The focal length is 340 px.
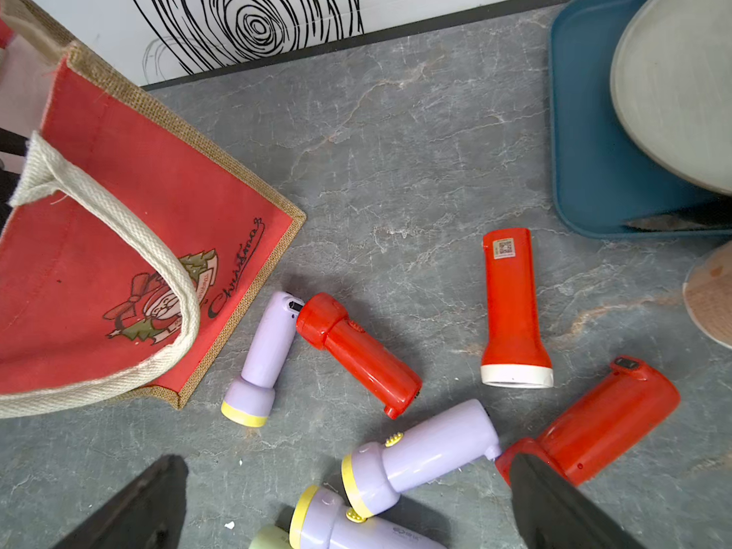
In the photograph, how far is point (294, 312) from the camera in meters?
0.325

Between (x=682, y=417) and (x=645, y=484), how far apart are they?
50mm

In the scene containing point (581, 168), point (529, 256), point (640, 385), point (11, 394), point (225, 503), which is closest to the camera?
point (11, 394)

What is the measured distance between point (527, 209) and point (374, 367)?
0.188 m

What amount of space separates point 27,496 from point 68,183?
50.4 centimetres

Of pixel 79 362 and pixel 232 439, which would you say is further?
pixel 232 439

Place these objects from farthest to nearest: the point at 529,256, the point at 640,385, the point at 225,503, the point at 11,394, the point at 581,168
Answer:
1. the point at 225,503
2. the point at 581,168
3. the point at 529,256
4. the point at 640,385
5. the point at 11,394

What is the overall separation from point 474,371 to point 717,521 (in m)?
0.164

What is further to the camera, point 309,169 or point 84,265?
point 309,169

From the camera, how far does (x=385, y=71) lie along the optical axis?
0.392 metres

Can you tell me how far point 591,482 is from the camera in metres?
0.248

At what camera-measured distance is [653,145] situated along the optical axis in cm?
26.5

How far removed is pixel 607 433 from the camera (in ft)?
0.739

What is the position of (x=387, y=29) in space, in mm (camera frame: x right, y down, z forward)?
(26, -286, 428)

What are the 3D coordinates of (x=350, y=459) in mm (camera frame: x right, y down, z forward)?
(-13, 138, 265)

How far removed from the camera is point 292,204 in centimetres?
36.8

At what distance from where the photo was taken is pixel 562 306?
28.0cm

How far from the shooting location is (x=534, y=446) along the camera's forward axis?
234 mm

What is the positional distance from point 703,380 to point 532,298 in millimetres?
120

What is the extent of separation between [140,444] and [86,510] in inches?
4.09

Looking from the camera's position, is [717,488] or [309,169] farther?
[309,169]

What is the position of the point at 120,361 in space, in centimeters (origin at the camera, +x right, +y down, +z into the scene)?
(-21.3, 7.0, 27.7)

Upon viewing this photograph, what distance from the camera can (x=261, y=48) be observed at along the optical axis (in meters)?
0.489
